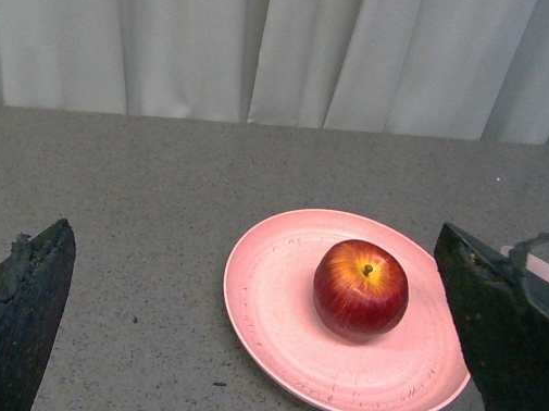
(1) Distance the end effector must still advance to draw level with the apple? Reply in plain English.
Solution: 18.1 cm more.
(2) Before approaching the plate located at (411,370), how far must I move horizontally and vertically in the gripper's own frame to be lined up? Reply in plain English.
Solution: The gripper should go 16.0 cm right and 27.4 cm down.
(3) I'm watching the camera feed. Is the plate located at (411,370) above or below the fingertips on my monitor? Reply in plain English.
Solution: In the camera image, the plate located at (411,370) is below the fingertips.
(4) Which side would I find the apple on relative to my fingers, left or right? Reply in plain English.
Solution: Right!
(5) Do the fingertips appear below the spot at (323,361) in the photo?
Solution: No.
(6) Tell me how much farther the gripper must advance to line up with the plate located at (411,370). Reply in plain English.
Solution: Roughly 14.7 cm.
